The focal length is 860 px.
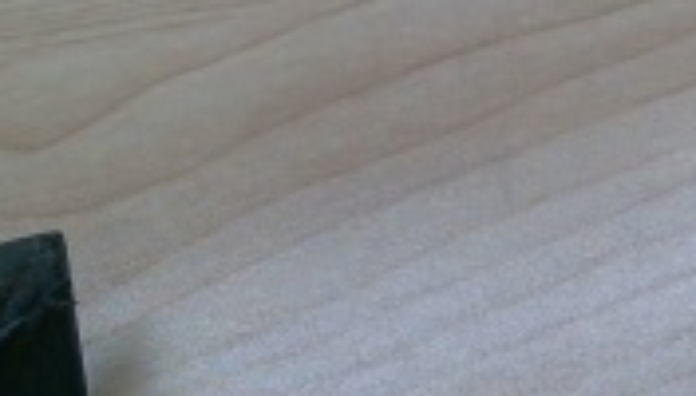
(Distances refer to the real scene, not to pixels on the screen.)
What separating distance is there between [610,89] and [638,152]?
0.40 inches

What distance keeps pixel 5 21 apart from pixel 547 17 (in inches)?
3.00

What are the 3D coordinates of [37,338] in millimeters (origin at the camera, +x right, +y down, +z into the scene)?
(-28, 13, 79)

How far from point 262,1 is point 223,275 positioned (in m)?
0.042

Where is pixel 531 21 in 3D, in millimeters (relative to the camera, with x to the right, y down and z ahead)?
(26, -24, 120)

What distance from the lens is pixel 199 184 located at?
0.366ft

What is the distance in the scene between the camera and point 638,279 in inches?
3.95

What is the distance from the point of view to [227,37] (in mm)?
122

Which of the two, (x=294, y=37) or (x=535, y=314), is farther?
(x=294, y=37)

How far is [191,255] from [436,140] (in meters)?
0.034

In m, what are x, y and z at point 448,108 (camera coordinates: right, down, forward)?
(0.014, -0.012, 0.114)

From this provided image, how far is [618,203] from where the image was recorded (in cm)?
10.5

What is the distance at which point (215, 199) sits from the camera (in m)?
0.110

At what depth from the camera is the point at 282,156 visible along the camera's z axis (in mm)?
113

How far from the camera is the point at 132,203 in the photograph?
111 millimetres

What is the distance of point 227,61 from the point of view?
12.1 centimetres

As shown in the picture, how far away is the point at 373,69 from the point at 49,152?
0.044 metres

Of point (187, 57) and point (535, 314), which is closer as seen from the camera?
point (535, 314)

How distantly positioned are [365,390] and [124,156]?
4.5 cm

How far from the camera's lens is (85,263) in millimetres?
108
